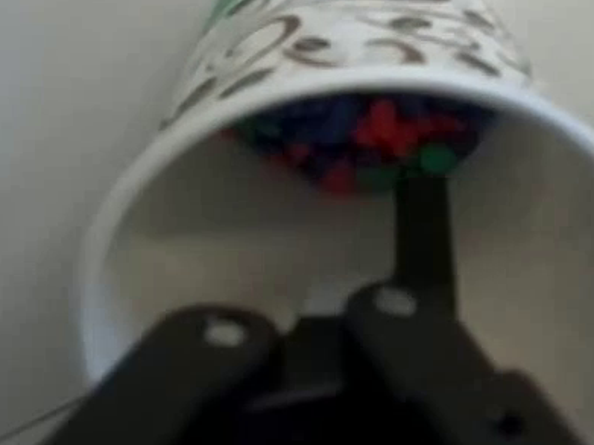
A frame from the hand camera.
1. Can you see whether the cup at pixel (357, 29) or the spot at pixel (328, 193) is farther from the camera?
The spot at pixel (328, 193)
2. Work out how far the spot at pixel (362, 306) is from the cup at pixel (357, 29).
0.051 m
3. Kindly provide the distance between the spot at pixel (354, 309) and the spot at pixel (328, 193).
0.125 m
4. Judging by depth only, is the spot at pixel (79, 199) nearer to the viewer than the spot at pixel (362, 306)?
Nope
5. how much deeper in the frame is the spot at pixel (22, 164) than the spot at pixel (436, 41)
0.120 m
